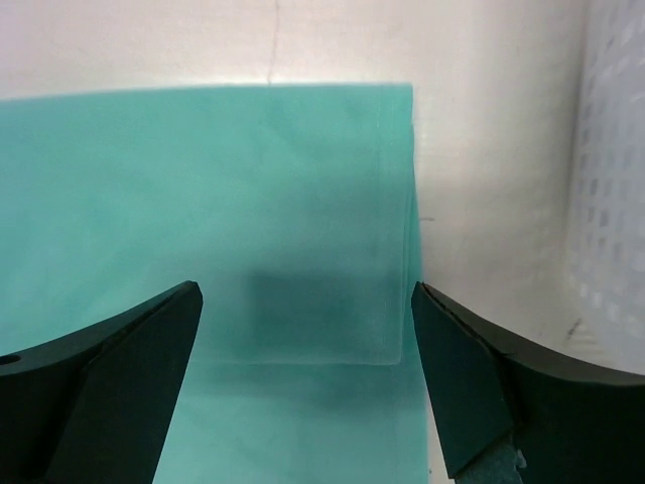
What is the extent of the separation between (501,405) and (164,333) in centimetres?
9.1

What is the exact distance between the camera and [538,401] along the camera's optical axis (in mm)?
65

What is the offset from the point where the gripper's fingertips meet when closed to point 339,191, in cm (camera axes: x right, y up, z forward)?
(1.4, 4.4, 4.0)

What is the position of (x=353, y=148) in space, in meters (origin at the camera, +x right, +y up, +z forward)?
(0.014, 0.047, 0.186)

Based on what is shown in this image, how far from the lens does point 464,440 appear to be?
0.320 ft

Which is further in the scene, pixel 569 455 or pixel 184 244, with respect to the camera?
pixel 184 244

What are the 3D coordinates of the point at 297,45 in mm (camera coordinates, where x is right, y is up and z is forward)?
(-11, 92, 179)

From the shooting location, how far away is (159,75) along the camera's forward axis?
0.18 m

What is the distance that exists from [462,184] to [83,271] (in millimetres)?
192

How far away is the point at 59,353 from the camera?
0.08m

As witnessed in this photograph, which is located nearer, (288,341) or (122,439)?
(122,439)

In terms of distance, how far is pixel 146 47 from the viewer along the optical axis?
17.9cm

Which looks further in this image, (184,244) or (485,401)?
(184,244)

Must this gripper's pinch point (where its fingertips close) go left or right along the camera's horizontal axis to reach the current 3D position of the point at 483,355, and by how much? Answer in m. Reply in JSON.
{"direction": "right", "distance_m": 0.042}

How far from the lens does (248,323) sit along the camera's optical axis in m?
0.20

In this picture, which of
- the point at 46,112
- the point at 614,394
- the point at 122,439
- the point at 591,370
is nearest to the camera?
the point at 614,394

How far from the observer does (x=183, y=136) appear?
18.6 centimetres

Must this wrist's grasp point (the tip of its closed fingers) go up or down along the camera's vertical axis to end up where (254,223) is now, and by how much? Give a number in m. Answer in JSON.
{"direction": "up", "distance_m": 0.029}

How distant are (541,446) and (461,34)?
6.87 inches

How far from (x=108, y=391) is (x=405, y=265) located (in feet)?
0.47

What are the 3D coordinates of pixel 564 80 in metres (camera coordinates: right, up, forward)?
(0.112, 0.078, 0.181)

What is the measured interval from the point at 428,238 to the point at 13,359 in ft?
0.54

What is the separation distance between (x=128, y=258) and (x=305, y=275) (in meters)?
0.09

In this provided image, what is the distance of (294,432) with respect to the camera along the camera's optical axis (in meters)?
0.21

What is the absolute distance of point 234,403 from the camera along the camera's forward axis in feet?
0.68

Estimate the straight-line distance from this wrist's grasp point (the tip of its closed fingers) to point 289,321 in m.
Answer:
0.06

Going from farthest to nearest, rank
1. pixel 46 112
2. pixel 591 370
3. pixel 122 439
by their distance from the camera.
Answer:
pixel 46 112, pixel 122 439, pixel 591 370
